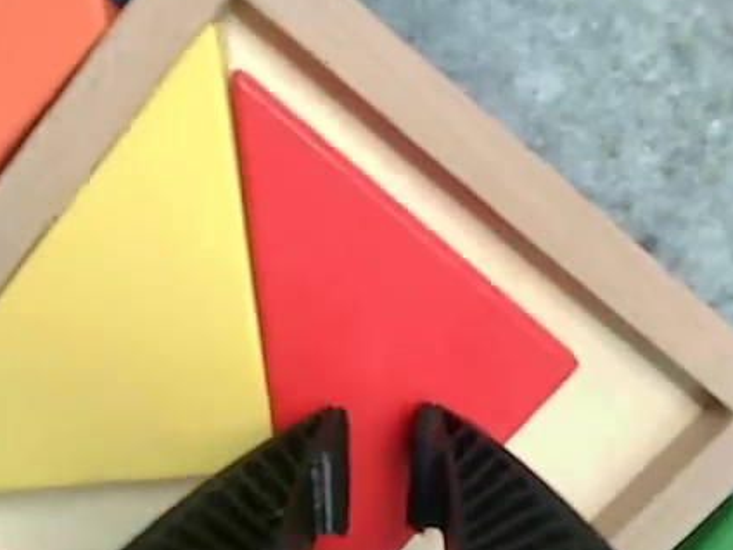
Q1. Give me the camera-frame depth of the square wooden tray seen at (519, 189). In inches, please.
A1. Somewhere near 4 inches.

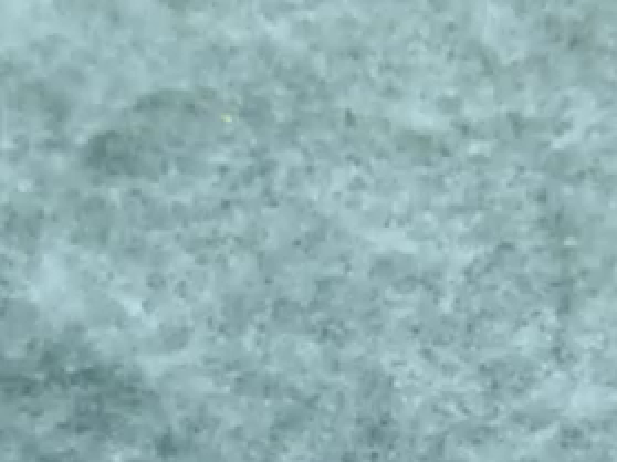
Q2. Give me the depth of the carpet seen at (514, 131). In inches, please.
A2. Somewhere near 5 inches.

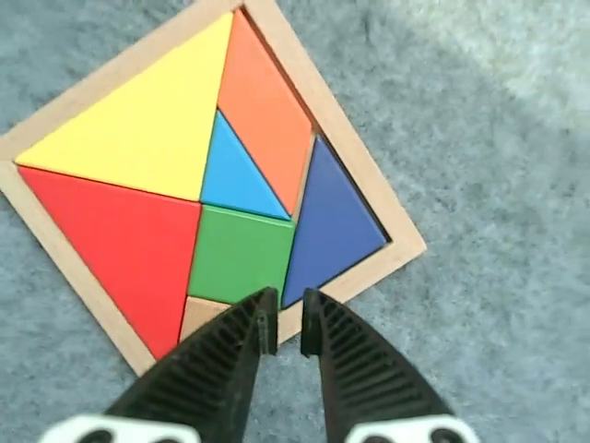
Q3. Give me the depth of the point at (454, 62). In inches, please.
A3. Somewhere near 6 inches.

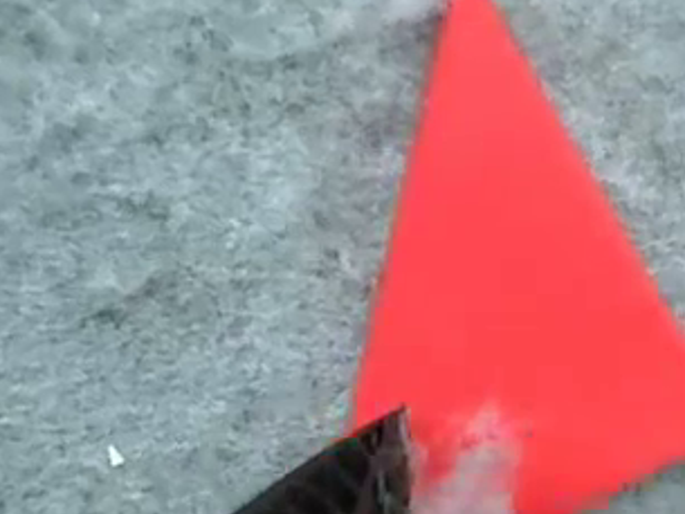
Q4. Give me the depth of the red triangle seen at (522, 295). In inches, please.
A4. Somewhere near 5 inches.

